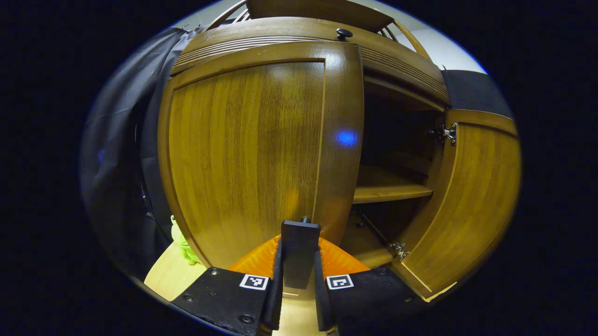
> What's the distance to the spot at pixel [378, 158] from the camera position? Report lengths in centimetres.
Depth: 48.5 cm.
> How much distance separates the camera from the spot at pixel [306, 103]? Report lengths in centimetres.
The spot at pixel [306, 103] sits about 11.8 cm away.
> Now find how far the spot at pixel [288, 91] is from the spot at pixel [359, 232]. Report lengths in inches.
Roughly 21.9 in in a straight line.
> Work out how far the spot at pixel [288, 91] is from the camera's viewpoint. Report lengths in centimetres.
I'd say 11.6 cm.
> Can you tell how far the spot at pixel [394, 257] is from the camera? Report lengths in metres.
Close to 0.308 m.
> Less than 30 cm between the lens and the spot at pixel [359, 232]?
No.
